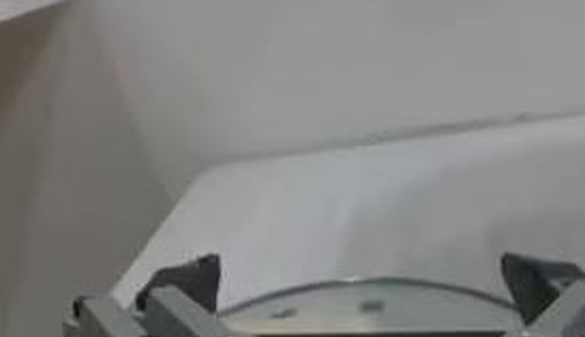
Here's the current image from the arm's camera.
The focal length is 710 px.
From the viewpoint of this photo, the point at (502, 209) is 53.9 cm away.
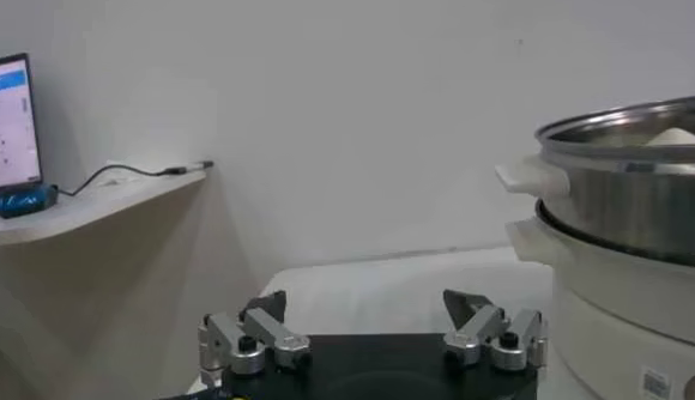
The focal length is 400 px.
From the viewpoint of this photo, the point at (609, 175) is 26.0 cm away.
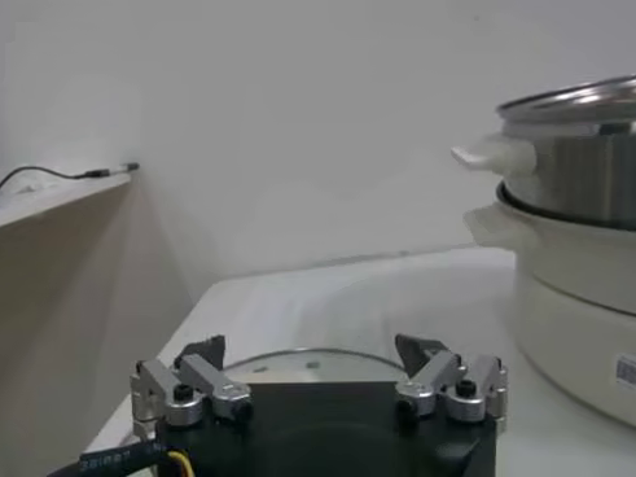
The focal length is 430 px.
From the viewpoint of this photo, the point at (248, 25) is 62.9 cm away.
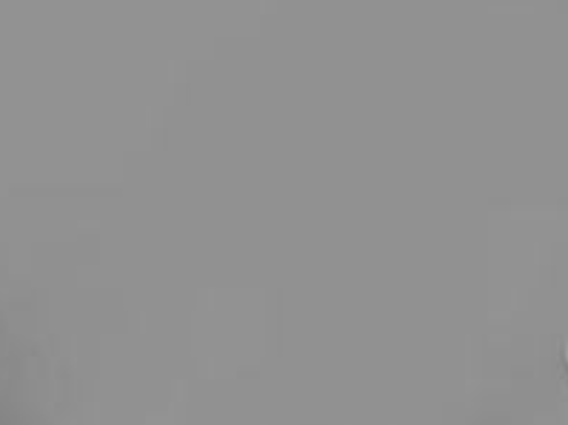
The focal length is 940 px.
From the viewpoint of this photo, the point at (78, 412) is 73.3 cm away.
